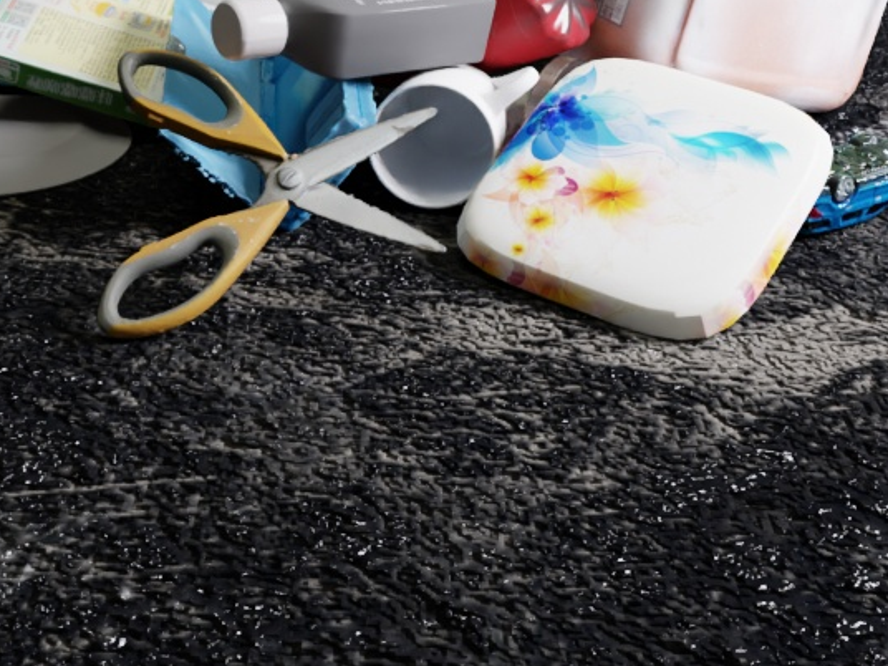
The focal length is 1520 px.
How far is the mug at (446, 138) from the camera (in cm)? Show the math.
Edge pixels: (382, 183), (537, 70)
Real span ≈ 12.3 cm
Span in pixels = √((537 - 382)² + (183 - 70)²) = 192 px
Distance from the camera = focal length · real span / span in pixels = 1520 · 12.3 / 192 = 97.4 cm
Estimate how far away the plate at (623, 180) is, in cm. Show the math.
Edge pixels: (506, 142), (791, 247)
Real span ≈ 17.5 cm
Span in pixels = √((791 - 506)² + (247 - 142)²) = 304 px
Distance from the camera = focal length · real span / span in pixels = 1520 · 17.5 / 304 = 87.5 cm
